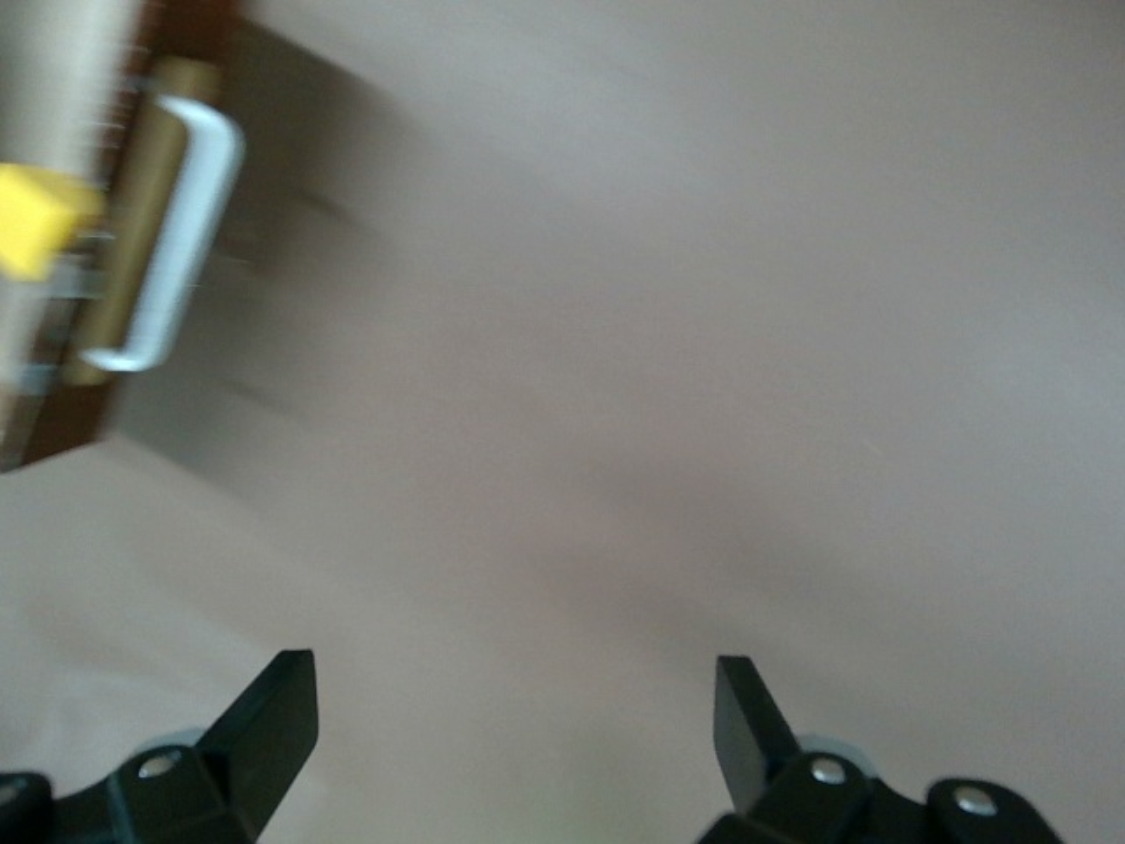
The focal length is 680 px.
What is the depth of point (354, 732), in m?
0.627
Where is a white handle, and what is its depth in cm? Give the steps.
Location: (213, 157)
Endpoints: (126, 372), (206, 106)
Size in pixels = √((206 − 126)² + (372 − 106)²) = 278 px
Real size ≈ 16.3 cm
Distance = focal length × real size / size in pixels = 680 × 16.3 / 278 = 39.9 cm
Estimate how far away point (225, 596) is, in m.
0.618
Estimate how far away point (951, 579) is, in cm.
51.6
